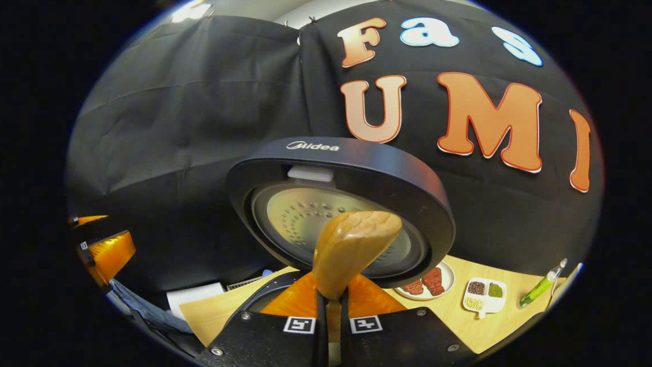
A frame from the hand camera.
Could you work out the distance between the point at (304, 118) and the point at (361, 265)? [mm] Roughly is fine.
Roughly 1057 mm
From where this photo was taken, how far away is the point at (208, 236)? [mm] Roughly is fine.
Roughly 739 mm
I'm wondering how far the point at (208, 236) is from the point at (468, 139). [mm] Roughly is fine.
Roughly 1165 mm
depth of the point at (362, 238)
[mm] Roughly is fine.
Roughly 75 mm
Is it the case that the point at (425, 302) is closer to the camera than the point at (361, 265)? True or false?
False
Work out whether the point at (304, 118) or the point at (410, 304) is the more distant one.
The point at (304, 118)
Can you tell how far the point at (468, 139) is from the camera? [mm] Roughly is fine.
Roughly 416 mm
